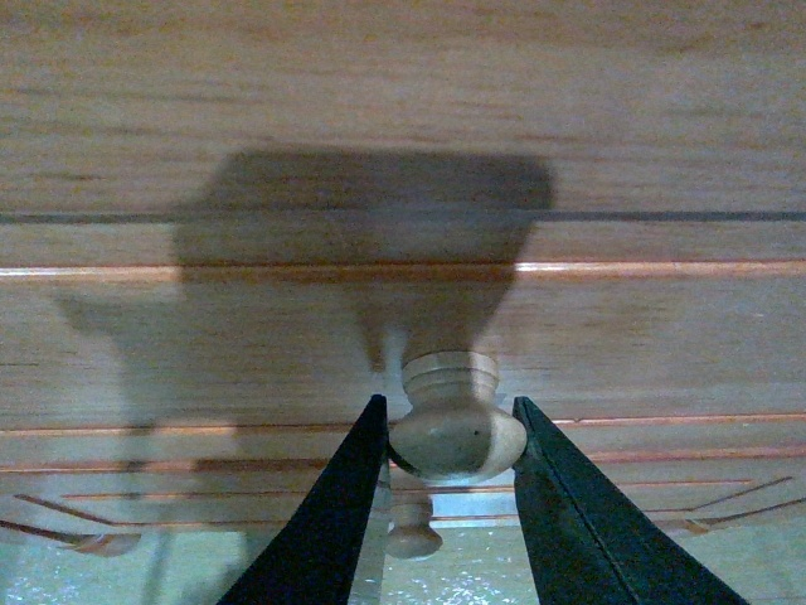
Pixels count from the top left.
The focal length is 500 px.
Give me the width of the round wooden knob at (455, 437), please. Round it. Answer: 2 centimetres
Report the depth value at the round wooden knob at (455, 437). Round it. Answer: 8 centimetres
